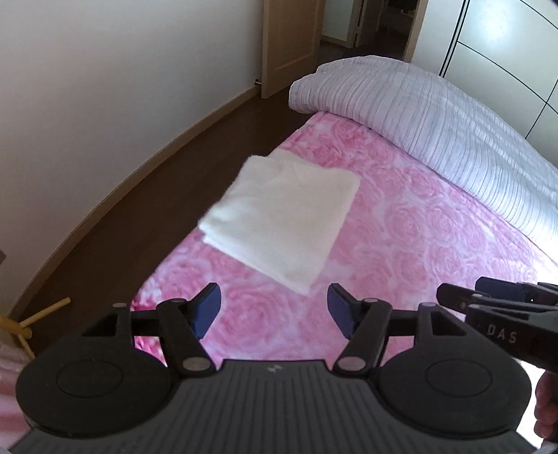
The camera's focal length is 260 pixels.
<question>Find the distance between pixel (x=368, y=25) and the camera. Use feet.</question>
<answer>9.0</answer>
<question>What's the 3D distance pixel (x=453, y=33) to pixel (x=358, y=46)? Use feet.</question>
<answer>6.6</answer>
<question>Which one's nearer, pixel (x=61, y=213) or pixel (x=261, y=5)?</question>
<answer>pixel (x=61, y=213)</answer>
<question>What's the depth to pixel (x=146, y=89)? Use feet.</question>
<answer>3.6</answer>
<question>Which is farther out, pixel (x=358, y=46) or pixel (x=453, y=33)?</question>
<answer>pixel (x=358, y=46)</answer>
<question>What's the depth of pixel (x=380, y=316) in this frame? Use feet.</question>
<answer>0.3</answer>
